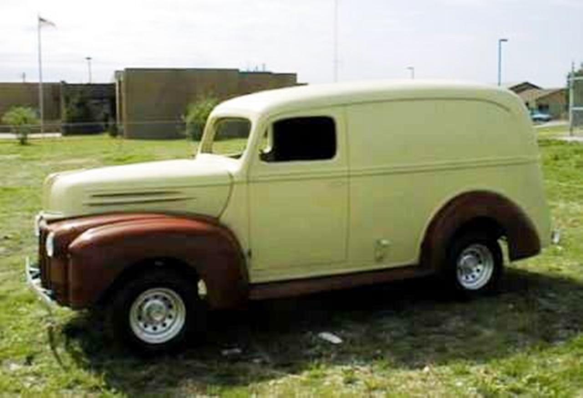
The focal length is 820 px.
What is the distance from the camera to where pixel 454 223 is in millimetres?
6965

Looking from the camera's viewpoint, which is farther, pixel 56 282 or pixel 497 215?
pixel 497 215

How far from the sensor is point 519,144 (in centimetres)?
735

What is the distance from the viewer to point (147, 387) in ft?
17.2

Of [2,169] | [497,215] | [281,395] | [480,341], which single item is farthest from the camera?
[2,169]

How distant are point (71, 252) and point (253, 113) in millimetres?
1872

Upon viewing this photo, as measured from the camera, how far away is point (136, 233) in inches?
223

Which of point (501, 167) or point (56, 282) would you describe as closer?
point (56, 282)

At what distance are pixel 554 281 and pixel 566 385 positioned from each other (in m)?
2.89

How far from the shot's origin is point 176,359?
5750 millimetres

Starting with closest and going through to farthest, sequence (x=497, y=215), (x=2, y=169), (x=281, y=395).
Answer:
(x=281, y=395) → (x=497, y=215) → (x=2, y=169)

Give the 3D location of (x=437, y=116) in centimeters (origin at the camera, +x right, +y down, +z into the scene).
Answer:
(124, -70, 696)

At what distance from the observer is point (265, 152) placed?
6.55 meters

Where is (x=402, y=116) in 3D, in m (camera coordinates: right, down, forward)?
(0.92, -0.68, 6.81)

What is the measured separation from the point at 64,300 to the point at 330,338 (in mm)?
1959

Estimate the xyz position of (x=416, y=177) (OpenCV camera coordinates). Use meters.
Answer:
(1.05, -0.18, 6.88)

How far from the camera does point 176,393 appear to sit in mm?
5137

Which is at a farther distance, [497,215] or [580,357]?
[497,215]

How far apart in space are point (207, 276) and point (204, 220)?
17.1 inches

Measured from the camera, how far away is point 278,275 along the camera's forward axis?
21.3 feet

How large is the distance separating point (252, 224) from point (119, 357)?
1390 millimetres

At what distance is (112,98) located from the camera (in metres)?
60.2

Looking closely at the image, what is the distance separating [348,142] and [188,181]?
134cm
